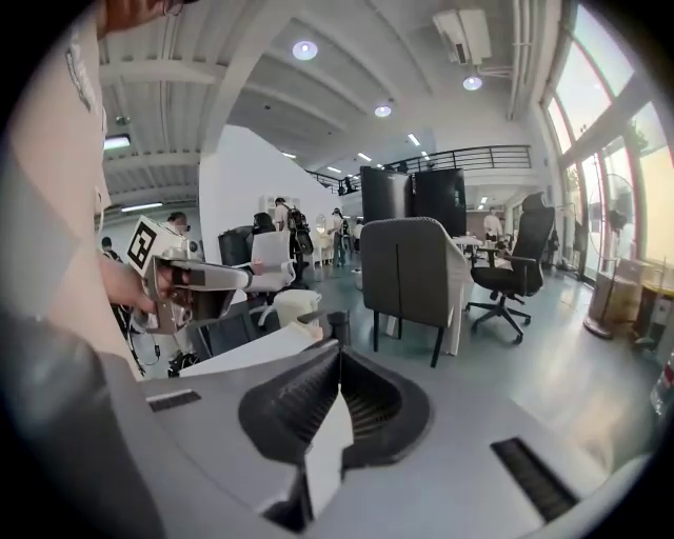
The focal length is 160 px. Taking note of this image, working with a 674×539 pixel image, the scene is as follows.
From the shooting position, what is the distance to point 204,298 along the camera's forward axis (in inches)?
7.74

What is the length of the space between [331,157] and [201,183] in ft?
22.672

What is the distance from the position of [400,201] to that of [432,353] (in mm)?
1055

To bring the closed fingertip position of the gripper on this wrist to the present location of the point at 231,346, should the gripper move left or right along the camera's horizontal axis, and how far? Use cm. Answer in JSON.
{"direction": "left", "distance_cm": 74.5}

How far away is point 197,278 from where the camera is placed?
15.3cm

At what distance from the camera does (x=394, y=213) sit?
40.00 inches

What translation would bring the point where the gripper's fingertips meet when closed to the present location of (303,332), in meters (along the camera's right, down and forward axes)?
(-0.114, 0.152, 0.392)

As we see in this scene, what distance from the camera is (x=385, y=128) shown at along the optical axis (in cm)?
509.7

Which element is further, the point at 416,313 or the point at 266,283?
the point at 266,283

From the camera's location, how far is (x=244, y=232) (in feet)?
6.551

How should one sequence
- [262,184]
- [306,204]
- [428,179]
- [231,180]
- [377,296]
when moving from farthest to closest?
1. [306,204]
2. [262,184]
3. [231,180]
4. [428,179]
5. [377,296]

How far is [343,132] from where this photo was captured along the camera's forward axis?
5517 mm

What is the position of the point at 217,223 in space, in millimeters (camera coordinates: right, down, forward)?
(-1927, -730, 2074)

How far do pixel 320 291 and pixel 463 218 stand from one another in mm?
1979

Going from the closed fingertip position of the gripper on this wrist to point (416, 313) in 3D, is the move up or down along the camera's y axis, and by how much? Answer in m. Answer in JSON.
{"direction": "down", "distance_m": 0.118}

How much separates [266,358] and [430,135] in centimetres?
820.4

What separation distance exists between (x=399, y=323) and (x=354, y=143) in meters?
8.019

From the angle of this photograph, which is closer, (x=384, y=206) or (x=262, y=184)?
(x=384, y=206)

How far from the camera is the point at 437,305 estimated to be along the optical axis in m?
0.517

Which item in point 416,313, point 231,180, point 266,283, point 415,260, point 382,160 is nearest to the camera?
point 415,260

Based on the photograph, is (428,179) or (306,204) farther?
(306,204)

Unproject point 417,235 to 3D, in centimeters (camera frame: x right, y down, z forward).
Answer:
(25.1, -11.4, 48.1)

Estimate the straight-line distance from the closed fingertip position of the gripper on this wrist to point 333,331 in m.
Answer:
0.189

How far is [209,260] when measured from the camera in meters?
2.037

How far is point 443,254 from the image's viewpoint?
1.476ft

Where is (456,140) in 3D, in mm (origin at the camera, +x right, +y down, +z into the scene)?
(3703, -4144, 3526)

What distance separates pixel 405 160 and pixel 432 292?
6602 mm
